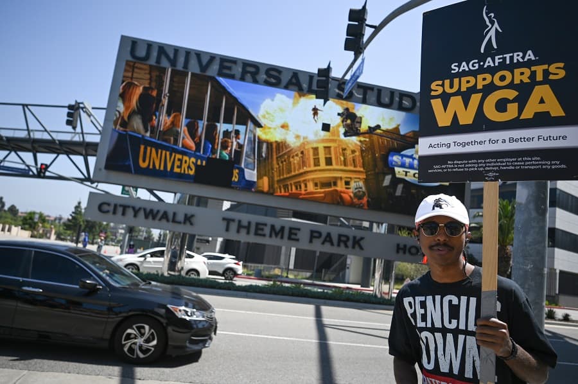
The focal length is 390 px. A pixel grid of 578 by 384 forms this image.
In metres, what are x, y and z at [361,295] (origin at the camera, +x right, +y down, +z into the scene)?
(3.44, 4.86, 18.53)

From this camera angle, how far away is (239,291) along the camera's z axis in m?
16.5

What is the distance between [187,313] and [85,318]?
142 cm

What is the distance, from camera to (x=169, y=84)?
1884 cm

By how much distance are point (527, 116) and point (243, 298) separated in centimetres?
1399

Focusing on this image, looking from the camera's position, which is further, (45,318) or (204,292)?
(204,292)

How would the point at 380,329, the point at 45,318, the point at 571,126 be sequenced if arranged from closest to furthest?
the point at 571,126, the point at 45,318, the point at 380,329

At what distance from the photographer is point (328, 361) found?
6.73 m

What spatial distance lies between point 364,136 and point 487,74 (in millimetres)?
18171

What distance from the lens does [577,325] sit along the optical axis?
690 inches

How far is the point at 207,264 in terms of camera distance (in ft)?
73.8

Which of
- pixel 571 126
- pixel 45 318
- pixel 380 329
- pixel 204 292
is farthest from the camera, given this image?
pixel 204 292

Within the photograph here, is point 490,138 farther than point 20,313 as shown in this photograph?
No

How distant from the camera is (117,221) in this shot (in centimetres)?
1798

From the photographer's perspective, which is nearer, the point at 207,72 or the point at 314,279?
the point at 207,72

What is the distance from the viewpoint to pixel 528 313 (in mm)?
1954

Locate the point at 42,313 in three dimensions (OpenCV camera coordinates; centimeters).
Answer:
(-352, 172, 559)

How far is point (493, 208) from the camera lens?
6.54 ft

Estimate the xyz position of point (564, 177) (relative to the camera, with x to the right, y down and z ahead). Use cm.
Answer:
(141, -7, 201)

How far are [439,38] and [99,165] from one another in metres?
18.7

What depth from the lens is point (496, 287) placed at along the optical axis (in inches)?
74.2

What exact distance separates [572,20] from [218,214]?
57.3ft

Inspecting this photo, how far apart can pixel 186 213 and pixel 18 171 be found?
53.7 feet
